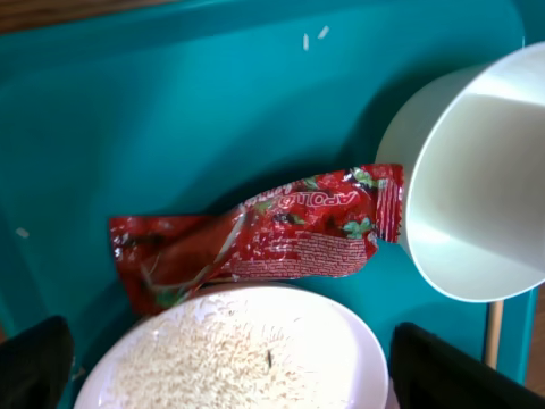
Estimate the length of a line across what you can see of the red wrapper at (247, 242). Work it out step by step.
Physical span ≈ 13.2 cm
Opposite edges: (117, 269), (401, 211)
Span in the image = √((401 - 117)² + (269 - 211)²) = 290 px
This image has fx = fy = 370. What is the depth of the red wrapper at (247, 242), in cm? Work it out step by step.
Distance = focal length × physical span / span in the image = 370 × 13.2 / 290 = 16.8 cm
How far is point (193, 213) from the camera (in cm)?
18.9
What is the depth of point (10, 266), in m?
0.173
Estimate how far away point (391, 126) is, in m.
0.182
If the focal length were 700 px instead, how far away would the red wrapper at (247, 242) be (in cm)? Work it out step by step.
Distance = focal length × physical span / span in the image = 700 × 13.2 / 290 = 31.9 cm
